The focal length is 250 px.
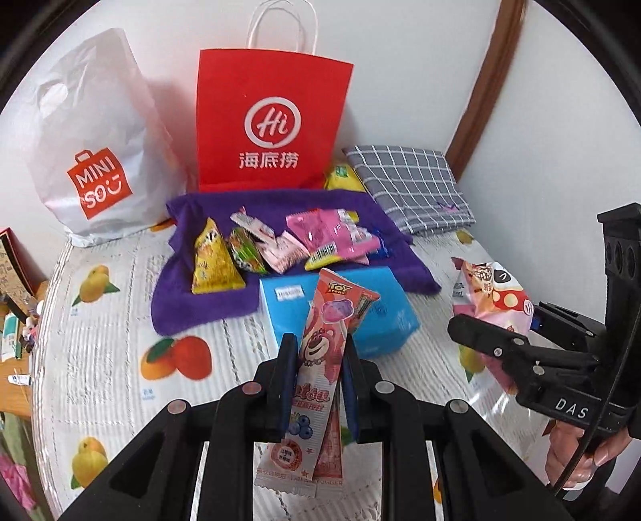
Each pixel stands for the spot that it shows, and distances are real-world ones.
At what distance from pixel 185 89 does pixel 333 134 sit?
276 millimetres

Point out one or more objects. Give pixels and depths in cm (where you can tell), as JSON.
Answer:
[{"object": "pink stick pack", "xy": [321, 361], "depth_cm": 10.1}, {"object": "purple cloth", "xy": [192, 305], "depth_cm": 23.4}, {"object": "blue tissue pack", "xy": [385, 317], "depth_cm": 23.9}, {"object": "red paper bag", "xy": [273, 120], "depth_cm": 30.5}, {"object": "white plastic bag", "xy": [96, 132]}, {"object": "fruit-print tablecloth", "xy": [100, 341]}]

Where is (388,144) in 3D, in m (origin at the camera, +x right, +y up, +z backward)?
(0.180, 0.336, -0.535)

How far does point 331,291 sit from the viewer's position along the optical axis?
0.129 m

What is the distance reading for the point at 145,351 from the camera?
21.3 cm

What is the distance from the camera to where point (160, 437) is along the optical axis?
50 millimetres

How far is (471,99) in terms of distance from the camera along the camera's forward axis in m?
0.463

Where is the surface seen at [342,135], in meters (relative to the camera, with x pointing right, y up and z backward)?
(0.058, 0.316, -0.478)

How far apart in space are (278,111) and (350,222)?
0.197 m

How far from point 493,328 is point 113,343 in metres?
0.351

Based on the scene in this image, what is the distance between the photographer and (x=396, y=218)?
0.424 m

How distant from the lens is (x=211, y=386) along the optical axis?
21.3 centimetres

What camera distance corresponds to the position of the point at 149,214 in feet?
1.011

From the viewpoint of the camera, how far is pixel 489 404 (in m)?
0.243

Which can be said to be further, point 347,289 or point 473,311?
point 473,311

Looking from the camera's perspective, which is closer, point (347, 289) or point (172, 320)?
point (347, 289)

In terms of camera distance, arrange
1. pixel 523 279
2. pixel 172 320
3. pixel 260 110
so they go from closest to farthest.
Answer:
pixel 172 320 → pixel 260 110 → pixel 523 279

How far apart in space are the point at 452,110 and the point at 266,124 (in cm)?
55.1
